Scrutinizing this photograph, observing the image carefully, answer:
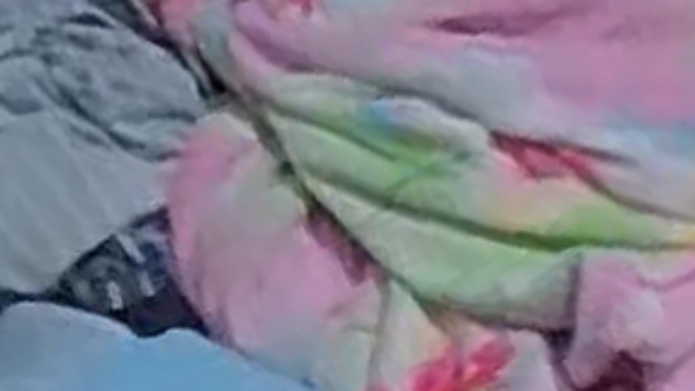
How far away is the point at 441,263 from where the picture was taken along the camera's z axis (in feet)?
2.884

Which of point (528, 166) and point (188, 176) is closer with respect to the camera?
point (528, 166)

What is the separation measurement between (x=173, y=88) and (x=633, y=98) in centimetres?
28.4

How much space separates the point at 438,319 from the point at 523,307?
1.95 inches

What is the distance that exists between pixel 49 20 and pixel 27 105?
0.215 ft

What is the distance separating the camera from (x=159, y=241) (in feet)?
3.194

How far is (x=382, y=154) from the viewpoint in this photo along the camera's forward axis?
0.912m

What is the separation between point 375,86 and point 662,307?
0.757ft

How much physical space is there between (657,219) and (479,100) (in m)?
0.114

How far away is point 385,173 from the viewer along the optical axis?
35.75 inches

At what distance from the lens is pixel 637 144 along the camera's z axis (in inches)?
34.82

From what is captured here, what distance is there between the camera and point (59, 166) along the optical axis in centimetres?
100.7

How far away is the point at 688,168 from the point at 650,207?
0.033m

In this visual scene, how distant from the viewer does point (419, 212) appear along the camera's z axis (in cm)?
89.2

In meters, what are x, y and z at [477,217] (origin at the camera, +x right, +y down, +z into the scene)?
(0.066, 0.011, 0.875)

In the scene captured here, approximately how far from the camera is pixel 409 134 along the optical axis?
2.984 ft

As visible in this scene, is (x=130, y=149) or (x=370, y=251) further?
(x=130, y=149)

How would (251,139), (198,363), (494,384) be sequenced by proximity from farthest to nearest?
(251,139) > (494,384) > (198,363)

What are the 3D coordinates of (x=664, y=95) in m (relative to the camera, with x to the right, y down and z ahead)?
(0.166, -0.053, 0.892)

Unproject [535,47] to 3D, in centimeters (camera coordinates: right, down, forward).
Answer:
(9.9, -7.8, 90.0)

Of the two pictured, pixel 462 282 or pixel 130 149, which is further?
pixel 130 149

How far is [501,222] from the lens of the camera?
0.870 metres

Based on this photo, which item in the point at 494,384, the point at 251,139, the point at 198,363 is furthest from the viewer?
the point at 251,139
